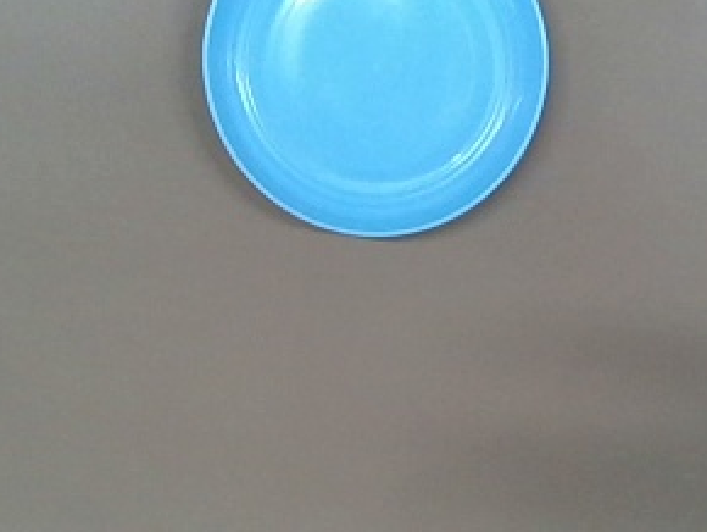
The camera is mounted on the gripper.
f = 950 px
Estimate the distance from the camera to the point at (279, 445). I need it in inches.
24.4 in
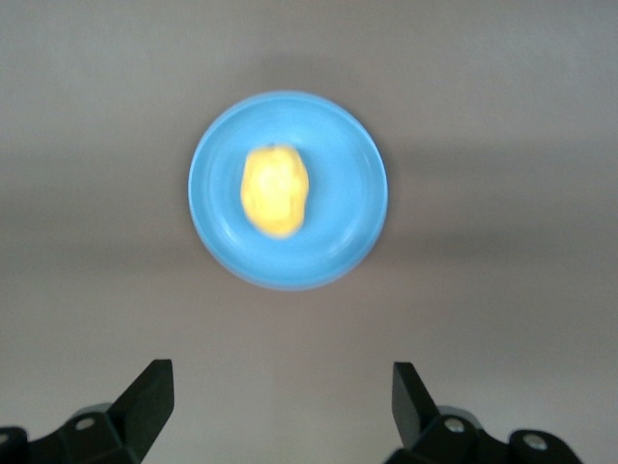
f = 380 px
Estimate the distance from the camera to the point at (581, 393). I need it in inches.
19.2 in
